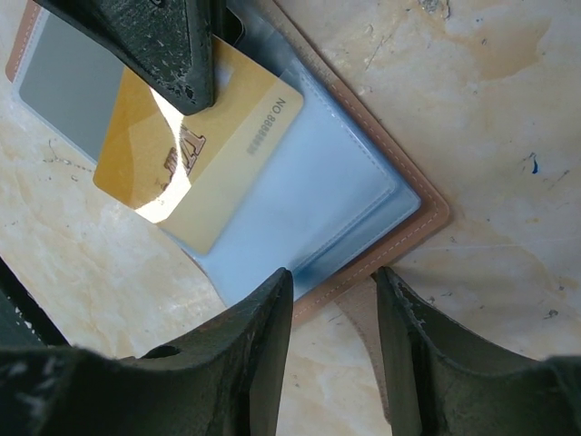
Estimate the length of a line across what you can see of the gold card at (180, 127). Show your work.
Physical size ≈ 5.5 cm
Endpoints: (120, 88), (256, 176)
Apparent size = √((256 − 120)² + (176 − 88)²) = 162 px
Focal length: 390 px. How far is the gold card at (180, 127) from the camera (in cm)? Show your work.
Distance = focal length × physical size ÷ apparent size = 390 × 5.5 ÷ 162 = 13.2 cm
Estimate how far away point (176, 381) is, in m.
0.044
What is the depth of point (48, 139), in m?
0.177
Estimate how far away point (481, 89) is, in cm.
11.6
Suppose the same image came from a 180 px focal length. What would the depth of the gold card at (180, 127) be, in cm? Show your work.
Distance = focal length × physical size ÷ apparent size = 180 × 5.5 ÷ 162 = 6.1 cm
